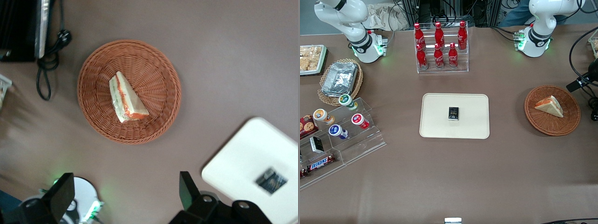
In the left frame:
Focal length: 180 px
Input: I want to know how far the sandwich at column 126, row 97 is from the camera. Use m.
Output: 0.463 m
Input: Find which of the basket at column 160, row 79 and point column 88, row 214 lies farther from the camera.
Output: point column 88, row 214
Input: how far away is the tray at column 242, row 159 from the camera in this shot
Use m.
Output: 0.580 m
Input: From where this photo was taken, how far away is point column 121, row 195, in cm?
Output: 67.8 cm
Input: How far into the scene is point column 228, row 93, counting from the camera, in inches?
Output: 20.8 in
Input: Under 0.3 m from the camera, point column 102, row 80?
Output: nope
